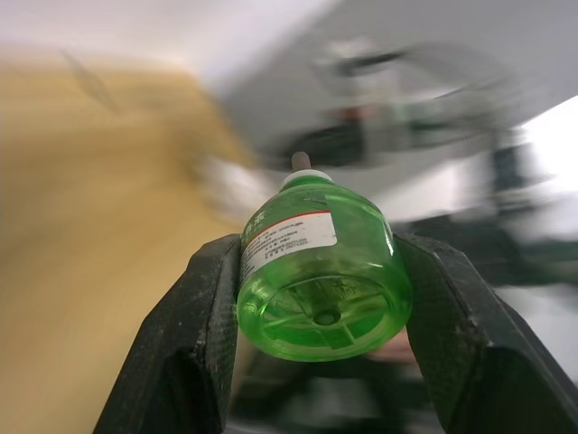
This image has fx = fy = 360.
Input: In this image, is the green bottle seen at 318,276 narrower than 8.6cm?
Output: yes
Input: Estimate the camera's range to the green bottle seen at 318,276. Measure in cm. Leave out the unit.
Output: 7.5
